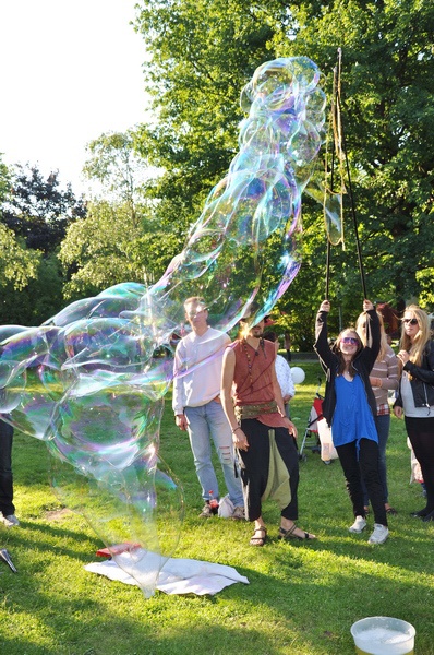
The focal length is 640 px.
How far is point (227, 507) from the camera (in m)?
5.641
